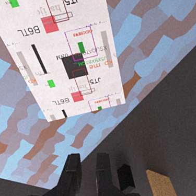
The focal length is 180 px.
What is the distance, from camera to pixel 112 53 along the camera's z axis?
0.376 meters

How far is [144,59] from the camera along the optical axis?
0.390 meters

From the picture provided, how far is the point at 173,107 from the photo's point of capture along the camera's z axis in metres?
1.658

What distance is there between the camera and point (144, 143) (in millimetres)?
1940

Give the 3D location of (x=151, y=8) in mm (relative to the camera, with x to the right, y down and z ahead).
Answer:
(104, -174, 327)

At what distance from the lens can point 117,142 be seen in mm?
1885

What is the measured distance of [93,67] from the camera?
393 mm

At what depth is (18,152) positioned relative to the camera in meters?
0.538

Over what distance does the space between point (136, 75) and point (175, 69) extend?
115.6 cm

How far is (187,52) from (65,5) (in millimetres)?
282

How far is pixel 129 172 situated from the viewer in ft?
6.753

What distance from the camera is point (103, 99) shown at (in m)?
0.448

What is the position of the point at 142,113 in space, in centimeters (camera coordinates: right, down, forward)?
(42.1, 14.9, 167.2)

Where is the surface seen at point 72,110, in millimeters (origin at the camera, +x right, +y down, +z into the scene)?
(-64, 32, 461)

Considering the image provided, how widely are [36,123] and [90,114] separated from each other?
14.4cm
